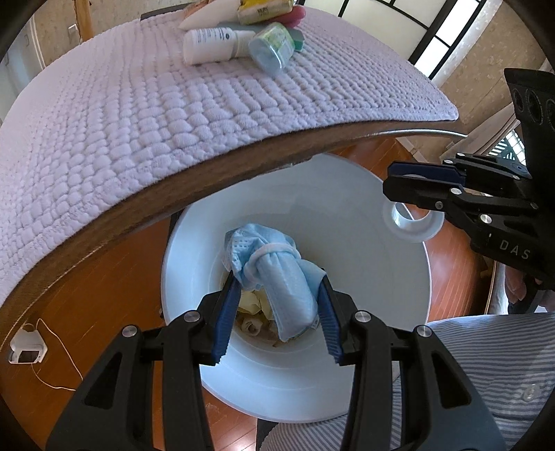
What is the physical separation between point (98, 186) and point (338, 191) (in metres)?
0.218

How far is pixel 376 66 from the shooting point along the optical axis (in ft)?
0.600

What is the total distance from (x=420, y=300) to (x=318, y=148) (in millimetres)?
209

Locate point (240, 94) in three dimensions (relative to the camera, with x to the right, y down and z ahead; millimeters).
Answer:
(-20, -81, 112)

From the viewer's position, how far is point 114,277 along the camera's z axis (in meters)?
0.735

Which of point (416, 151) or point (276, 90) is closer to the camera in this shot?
point (276, 90)

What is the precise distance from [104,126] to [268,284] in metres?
0.133

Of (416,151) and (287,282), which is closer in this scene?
(287,282)

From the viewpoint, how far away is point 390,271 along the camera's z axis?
234mm

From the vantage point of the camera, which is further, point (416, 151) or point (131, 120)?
point (416, 151)

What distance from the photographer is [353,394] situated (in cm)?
4.6

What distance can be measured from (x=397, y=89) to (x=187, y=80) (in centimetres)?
20.6

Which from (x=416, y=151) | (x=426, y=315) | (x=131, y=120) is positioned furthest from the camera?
(x=416, y=151)

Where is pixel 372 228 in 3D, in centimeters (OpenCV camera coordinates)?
(11.9, 0.2, 23.8)

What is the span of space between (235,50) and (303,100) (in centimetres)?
7.0

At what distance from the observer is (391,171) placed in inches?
5.33

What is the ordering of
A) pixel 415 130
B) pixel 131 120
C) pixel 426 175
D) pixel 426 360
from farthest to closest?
pixel 415 130, pixel 426 175, pixel 131 120, pixel 426 360

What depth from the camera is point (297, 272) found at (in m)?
0.100

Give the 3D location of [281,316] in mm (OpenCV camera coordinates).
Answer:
(4, 43, 97)

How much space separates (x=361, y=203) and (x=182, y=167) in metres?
0.201

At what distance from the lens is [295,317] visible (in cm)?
9.3

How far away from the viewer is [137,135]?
90mm

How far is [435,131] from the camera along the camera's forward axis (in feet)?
0.532
